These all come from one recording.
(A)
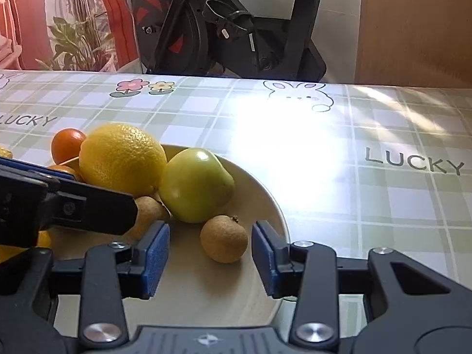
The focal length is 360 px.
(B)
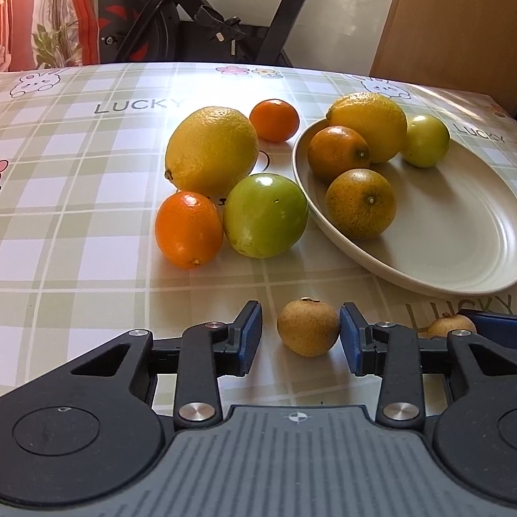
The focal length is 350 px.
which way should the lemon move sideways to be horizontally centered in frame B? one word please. left
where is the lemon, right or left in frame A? left
